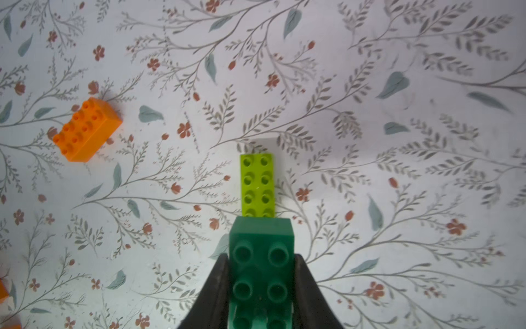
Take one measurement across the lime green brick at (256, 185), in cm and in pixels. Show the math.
Actual size ≈ 3.1 cm
Edge pixels: (241, 186), (274, 185)
Size in pixels = √((274 - 241)² + (186 - 185)²) = 33 px
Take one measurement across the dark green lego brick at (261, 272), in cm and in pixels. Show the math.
Actual size ≈ 2.8 cm
Edge pixels: (230, 272), (293, 273)
Size in pixels = √((293 - 230)² + (273 - 272)²) = 63 px
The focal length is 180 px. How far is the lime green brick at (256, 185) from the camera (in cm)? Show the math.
Distance from the camera = focal length · actual size / size in pixels = 180 · 3.1 / 33 = 16.9 cm
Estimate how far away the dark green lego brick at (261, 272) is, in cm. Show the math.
Distance from the camera = focal length · actual size / size in pixels = 180 · 2.8 / 63 = 8.0 cm
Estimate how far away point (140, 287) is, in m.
0.206
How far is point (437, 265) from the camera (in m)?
0.171
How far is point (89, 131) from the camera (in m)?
0.198
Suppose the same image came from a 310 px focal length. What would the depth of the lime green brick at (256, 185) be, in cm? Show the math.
Distance from the camera = focal length · actual size / size in pixels = 310 · 3.1 / 33 = 29.1 cm
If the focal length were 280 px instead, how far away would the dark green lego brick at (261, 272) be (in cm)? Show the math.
Distance from the camera = focal length · actual size / size in pixels = 280 · 2.8 / 63 = 12.4 cm
